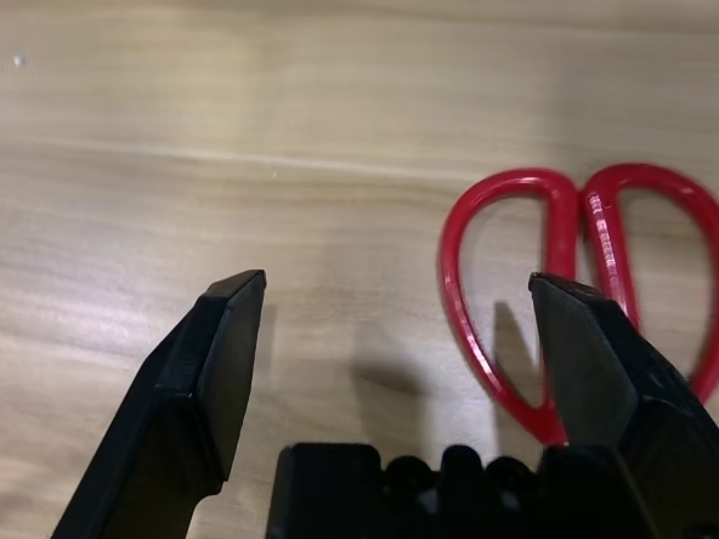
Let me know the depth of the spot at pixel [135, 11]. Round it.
Approximately 20 centimetres.
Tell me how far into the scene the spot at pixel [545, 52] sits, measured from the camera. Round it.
Approximately 17 centimetres.
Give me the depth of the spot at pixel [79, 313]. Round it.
Approximately 16 centimetres.
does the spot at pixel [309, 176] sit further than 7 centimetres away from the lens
Yes.
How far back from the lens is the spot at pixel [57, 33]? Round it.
Approximately 20 centimetres.
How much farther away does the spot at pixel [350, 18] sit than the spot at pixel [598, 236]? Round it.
Approximately 4 centimetres.
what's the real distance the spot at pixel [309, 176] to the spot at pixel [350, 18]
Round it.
Approximately 7 centimetres.
